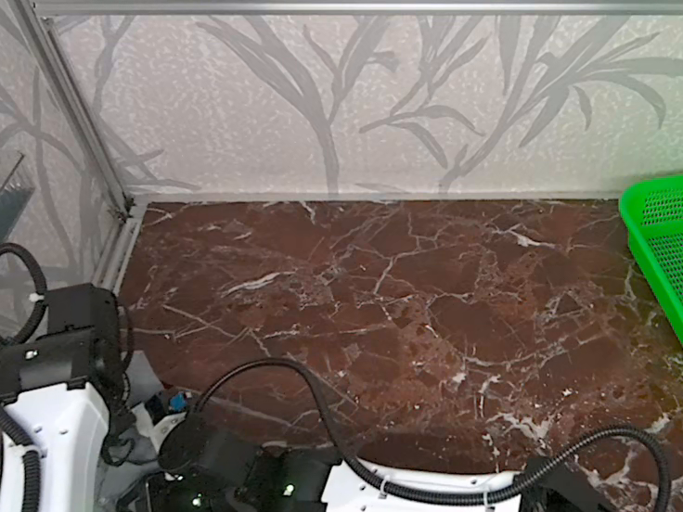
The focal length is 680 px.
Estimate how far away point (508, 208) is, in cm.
124.3
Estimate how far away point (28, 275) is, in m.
0.642
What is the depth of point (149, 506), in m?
0.676
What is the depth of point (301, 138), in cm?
119.1
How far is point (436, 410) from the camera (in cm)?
98.4
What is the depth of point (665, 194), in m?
1.153
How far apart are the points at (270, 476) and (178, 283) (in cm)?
56.1
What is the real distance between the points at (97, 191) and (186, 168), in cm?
16.1
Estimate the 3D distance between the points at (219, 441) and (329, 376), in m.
0.408
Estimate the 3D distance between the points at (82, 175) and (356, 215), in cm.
47.4
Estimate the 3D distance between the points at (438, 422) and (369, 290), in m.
0.259
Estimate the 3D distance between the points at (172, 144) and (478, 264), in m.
0.574
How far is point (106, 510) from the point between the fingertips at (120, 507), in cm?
1.8
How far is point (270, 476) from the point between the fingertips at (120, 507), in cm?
22.2
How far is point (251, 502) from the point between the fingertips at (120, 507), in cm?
22.3
